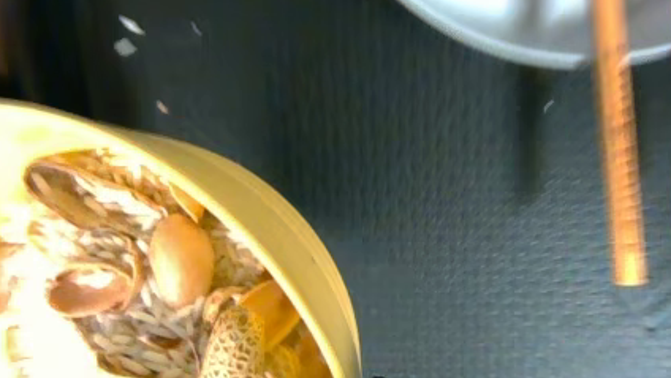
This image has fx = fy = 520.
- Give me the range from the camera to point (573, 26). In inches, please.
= 6.6
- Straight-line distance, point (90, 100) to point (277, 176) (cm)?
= 7.5
